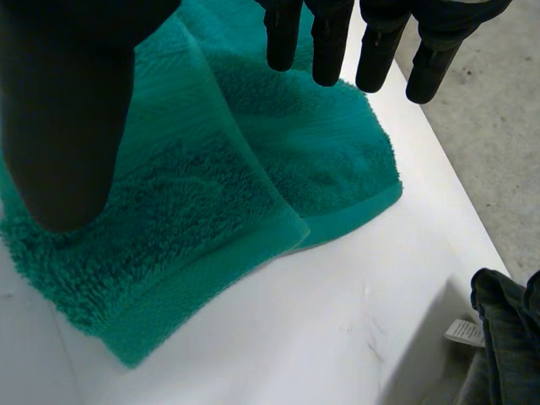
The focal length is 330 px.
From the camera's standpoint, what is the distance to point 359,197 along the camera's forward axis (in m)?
0.25

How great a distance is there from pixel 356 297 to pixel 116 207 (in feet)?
0.53

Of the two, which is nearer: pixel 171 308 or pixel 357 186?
pixel 171 308

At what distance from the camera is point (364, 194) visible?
25.5 centimetres

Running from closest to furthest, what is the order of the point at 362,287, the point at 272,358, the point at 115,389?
1. the point at 115,389
2. the point at 272,358
3. the point at 362,287

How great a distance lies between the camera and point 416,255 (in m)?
0.30

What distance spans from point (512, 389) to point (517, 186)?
38.6 centimetres

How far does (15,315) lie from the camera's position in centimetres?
10.8

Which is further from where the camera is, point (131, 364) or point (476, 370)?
point (476, 370)

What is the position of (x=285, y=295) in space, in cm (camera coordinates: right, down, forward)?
(1.0, 5.2, 18.1)

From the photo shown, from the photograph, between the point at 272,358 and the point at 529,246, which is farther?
the point at 529,246

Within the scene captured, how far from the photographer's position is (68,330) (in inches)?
4.51

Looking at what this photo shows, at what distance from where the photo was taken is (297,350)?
17.3cm

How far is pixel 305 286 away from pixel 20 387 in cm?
13.4

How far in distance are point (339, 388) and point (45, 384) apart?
141 millimetres

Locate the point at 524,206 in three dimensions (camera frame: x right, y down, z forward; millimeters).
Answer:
(360, 9, 461)

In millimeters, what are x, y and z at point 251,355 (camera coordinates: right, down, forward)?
(-7, 73, 155)

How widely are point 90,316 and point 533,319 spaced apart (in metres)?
0.24

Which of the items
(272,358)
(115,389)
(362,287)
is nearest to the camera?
(115,389)

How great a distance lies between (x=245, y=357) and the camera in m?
0.15

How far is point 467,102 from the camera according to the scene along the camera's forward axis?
0.48 metres

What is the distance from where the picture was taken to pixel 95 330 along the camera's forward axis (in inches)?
4.61

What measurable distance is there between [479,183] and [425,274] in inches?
11.05
